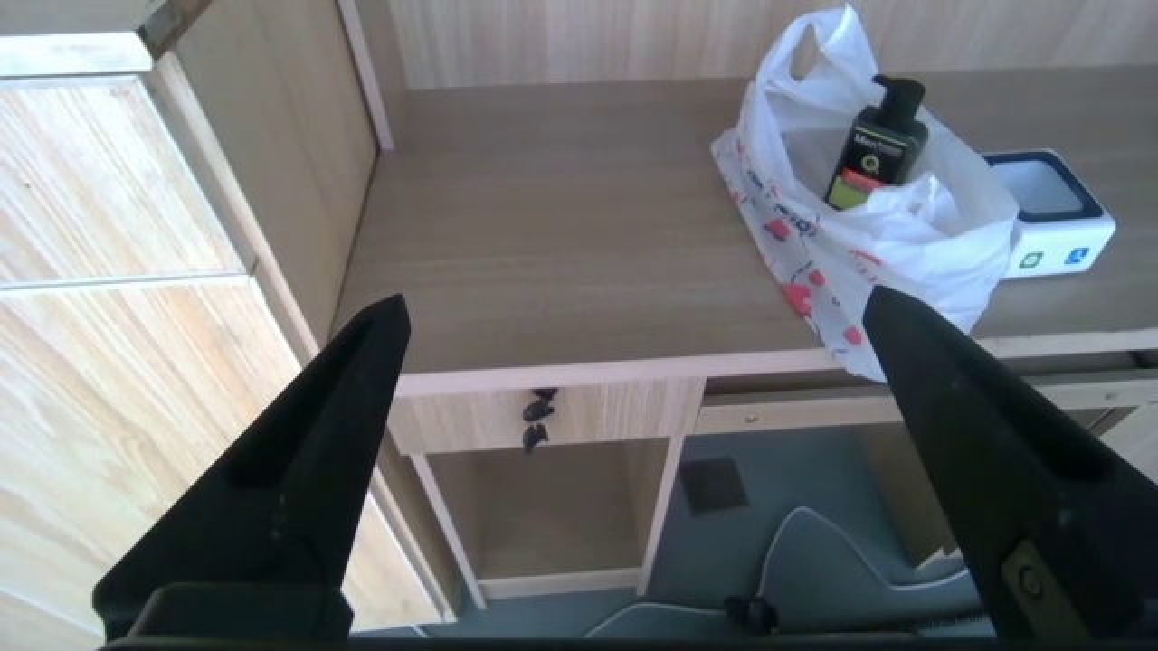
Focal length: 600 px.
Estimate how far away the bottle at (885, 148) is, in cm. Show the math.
Real size ≈ 6.1 cm
Edges: (850, 133), (913, 161)
Apparent size = √((913 − 850)² + (161 − 133)²) = 69 px
Distance from the camera = focal length × real size / apparent size = 600 × 6.1 / 69 = 53.0 cm
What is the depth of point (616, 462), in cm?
107.1
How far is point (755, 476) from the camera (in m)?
1.166
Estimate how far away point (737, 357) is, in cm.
48.8
